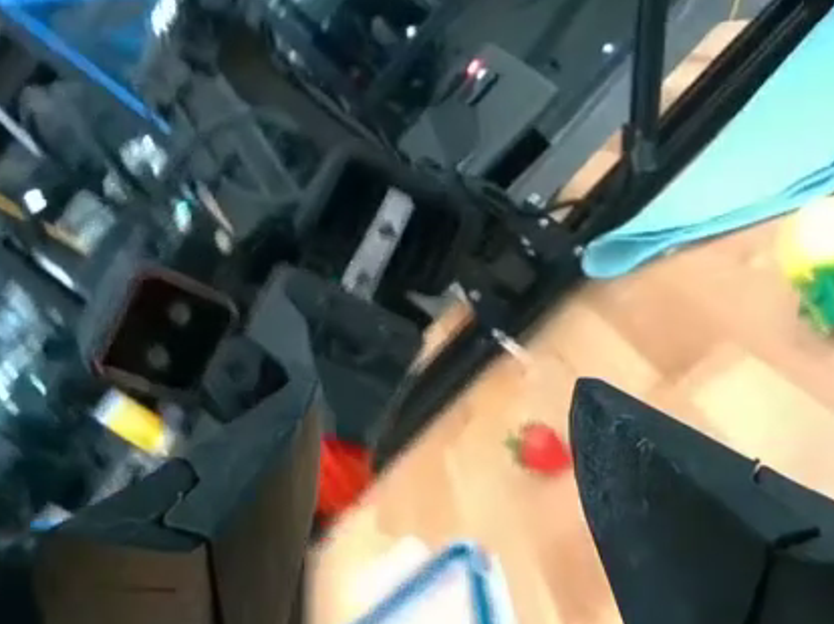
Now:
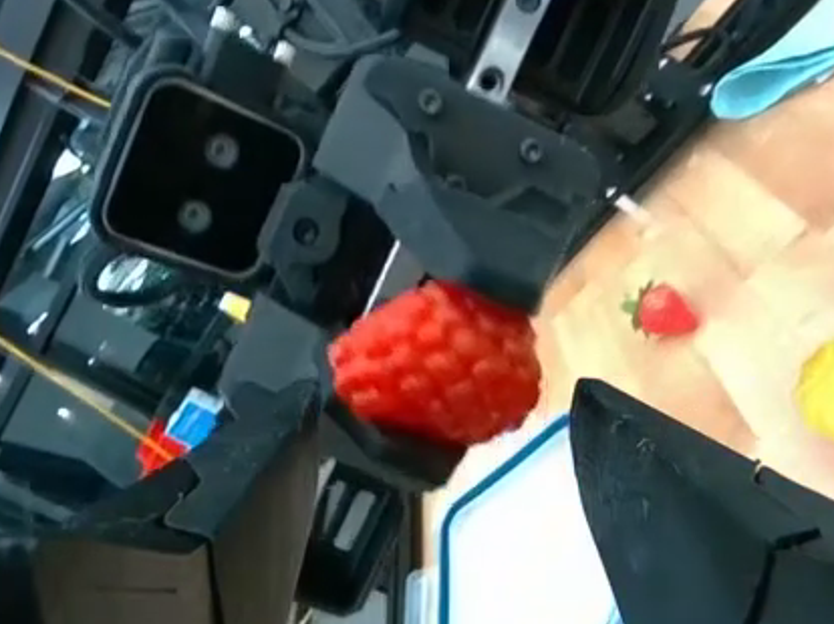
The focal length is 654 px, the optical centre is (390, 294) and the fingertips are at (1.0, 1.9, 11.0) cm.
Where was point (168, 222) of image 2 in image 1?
[139, 359]
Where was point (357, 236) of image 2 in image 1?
[270, 376]
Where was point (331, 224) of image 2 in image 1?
[254, 367]
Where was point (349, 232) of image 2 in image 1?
[265, 373]
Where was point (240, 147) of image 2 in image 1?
[192, 311]
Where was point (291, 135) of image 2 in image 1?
[229, 308]
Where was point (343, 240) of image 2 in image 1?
[261, 378]
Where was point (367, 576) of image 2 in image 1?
out of view
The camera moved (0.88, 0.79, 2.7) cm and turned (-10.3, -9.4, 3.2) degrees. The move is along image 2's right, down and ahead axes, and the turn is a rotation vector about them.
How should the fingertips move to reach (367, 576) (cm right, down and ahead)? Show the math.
Match in image 1: out of view, so can't triangulate
Estimated depth: about 17.6 cm
Right of the camera = (x - centre x) * depth / focal length = (367 - 390) * 17.6 / 654 = -0.6 cm
Down from the camera = (y - centre y) * depth / focal length = (576 - 294) * 17.6 / 654 = 7.6 cm
Offset = (right, down, depth) - fingertips = (-0.6, 7.6, 17.6) - (1.0, 1.9, 11.0) = (-1.6, 5.7, 6.6) cm
Between the fingers? no
